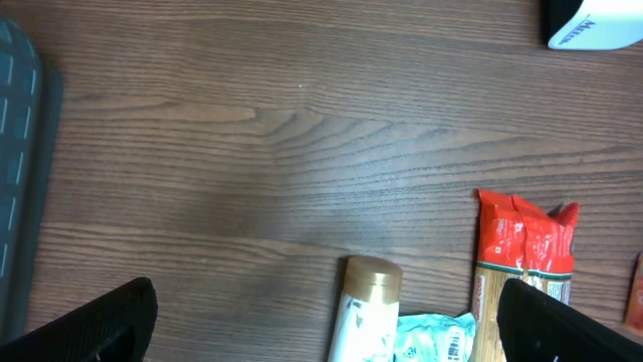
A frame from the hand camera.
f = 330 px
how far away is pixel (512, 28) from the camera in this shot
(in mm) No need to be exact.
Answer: About 326 millimetres.
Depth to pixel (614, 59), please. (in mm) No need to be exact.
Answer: About 328 millimetres.
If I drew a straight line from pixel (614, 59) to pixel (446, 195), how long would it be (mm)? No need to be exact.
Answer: About 224 millimetres.
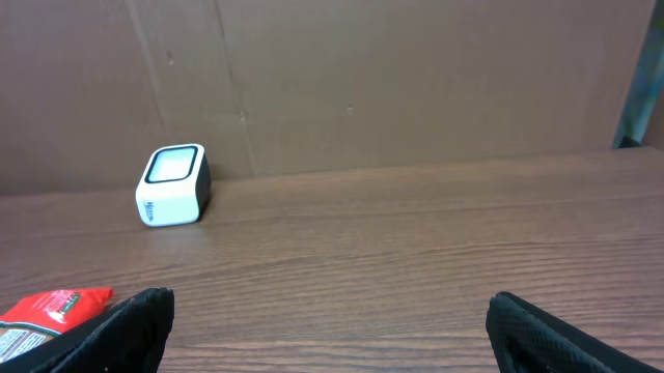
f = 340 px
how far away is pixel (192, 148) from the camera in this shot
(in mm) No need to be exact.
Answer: About 555 millimetres.
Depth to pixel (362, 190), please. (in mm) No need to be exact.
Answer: About 560 millimetres.
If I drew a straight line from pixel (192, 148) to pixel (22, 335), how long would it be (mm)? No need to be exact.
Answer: About 330 millimetres.
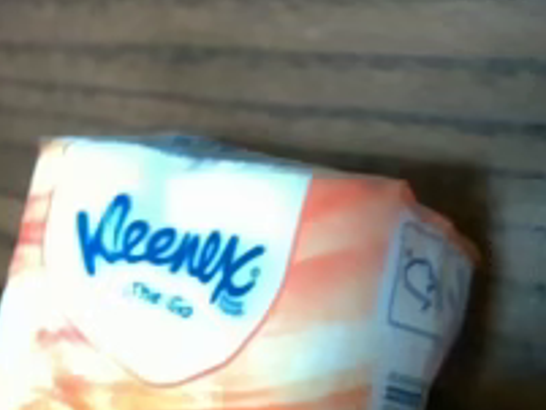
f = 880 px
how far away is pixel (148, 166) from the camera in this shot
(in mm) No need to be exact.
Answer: About 93 millimetres.
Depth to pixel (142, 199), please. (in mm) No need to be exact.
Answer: About 93 millimetres.
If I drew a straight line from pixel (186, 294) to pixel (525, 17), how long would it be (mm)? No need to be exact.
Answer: About 53 millimetres.
